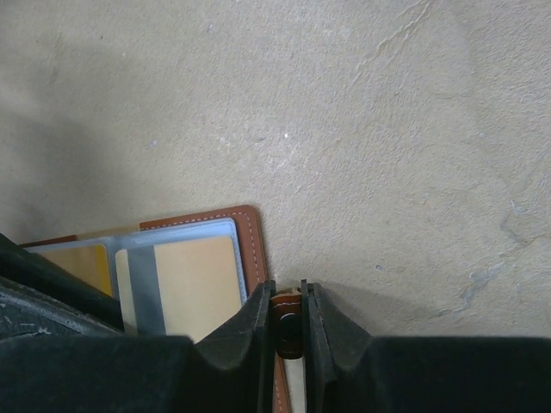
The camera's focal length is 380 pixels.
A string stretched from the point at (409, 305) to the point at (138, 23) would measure 175 mm.
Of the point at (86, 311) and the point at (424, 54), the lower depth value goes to the point at (424, 54).
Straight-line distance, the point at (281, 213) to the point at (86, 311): 97 mm.
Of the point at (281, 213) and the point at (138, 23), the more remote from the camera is the point at (138, 23).
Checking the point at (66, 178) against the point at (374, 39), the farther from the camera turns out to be the point at (66, 178).
